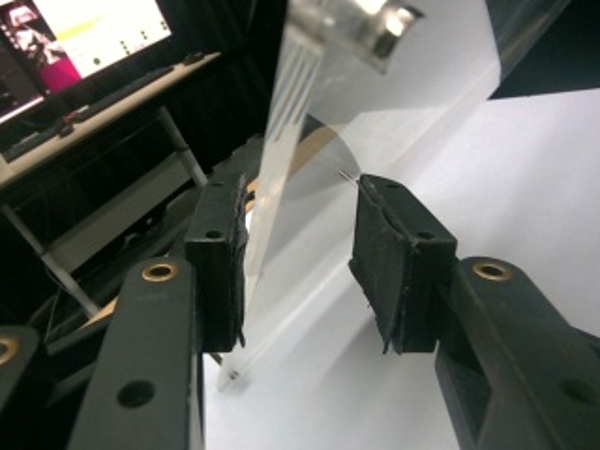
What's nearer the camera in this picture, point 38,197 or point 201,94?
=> Point 38,197.
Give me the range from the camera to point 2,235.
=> 1.51 m.
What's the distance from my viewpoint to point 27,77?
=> 1.45 m.
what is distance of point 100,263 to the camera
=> 1.99 m.
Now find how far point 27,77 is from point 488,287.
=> 1.82 m.
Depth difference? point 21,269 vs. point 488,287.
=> 1.50 m.
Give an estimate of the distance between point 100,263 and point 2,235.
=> 0.52 m.
